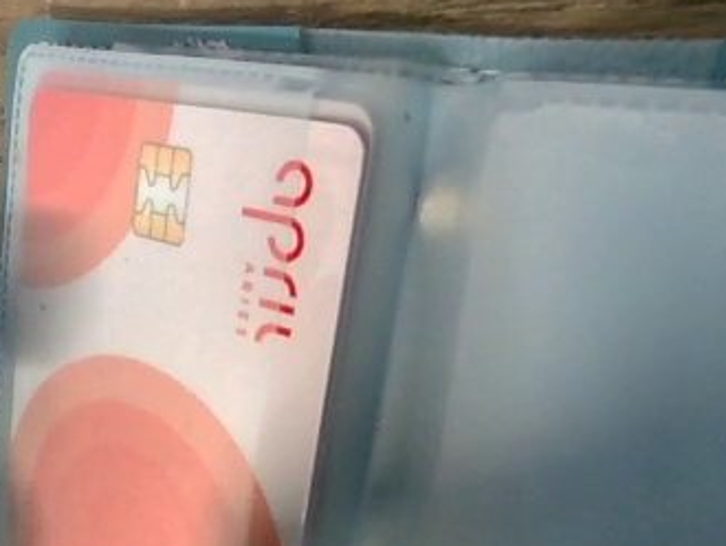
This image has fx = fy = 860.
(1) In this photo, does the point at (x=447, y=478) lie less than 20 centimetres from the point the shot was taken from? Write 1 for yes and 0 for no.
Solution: 1
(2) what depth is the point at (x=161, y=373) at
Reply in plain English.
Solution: Its depth is about 10.2 centimetres.
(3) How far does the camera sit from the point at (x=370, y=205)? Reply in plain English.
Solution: It's about 8.6 centimetres away.
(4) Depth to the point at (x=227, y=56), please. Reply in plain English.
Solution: The camera is 10.1 centimetres from the point at (x=227, y=56).
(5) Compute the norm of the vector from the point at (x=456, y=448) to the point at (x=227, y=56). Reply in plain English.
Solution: About 5.2 centimetres.
